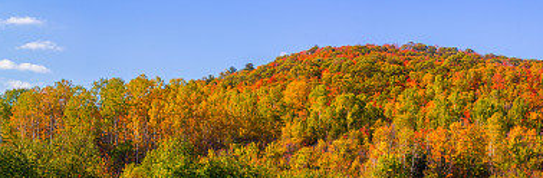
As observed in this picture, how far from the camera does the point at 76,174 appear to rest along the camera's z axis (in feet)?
154

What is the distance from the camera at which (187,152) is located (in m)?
51.5

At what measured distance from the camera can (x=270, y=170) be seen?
5001 centimetres

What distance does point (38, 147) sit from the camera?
51680mm

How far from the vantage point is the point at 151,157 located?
50043 mm
